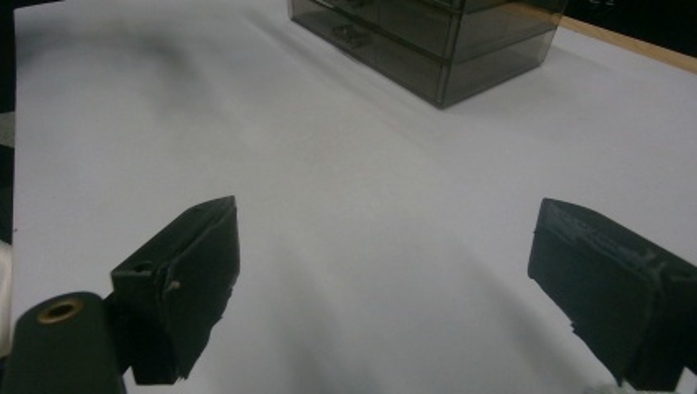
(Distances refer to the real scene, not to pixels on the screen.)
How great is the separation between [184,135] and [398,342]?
0.651 ft

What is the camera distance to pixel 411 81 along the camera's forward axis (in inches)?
11.06

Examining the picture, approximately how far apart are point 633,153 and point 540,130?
0.058 meters

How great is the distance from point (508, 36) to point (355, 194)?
0.575 ft

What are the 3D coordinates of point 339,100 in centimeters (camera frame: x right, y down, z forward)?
(-0.6, -7.6, 27.8)

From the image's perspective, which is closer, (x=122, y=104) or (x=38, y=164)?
(x=38, y=164)

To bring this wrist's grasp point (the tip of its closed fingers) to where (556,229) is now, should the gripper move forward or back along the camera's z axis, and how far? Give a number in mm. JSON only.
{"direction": "back", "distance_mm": 29}

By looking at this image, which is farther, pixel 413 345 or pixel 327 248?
pixel 327 248

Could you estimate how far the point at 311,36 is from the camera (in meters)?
0.365

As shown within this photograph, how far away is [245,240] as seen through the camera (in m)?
0.186

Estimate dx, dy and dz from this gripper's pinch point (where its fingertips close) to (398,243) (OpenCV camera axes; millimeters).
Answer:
(17, 15, 71)

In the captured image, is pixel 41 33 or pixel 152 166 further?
pixel 41 33

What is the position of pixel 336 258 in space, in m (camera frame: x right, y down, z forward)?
(-0.005, 0.030, 0.177)

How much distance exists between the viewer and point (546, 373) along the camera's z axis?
139mm

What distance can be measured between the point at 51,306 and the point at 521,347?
155 mm

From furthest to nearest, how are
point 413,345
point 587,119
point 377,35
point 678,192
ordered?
point 377,35 > point 587,119 > point 678,192 > point 413,345

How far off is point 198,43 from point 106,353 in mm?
371

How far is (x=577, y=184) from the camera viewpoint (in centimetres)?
21.2

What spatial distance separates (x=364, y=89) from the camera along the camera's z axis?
0.290 meters

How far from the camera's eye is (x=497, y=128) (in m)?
0.252

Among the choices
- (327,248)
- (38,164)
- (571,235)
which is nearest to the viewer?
(571,235)

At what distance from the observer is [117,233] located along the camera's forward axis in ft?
0.620

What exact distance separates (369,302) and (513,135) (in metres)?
0.164

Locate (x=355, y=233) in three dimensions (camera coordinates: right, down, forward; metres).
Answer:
(0.005, 0.019, 0.188)

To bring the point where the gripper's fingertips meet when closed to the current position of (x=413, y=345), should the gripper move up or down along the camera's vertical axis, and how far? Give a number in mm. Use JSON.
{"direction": "down", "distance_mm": 53}

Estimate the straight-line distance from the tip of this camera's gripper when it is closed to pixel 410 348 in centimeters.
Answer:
6.6

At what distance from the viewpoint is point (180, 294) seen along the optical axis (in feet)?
0.221
